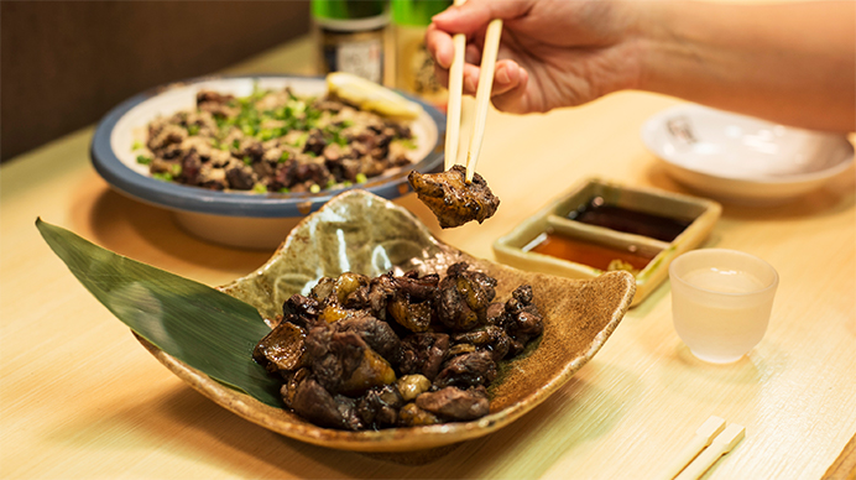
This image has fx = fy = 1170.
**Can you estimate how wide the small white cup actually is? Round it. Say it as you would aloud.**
Five centimetres.

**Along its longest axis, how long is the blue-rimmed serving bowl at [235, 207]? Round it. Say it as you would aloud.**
Nineteen centimetres.

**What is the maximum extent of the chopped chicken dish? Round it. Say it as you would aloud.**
Sixteen centimetres.

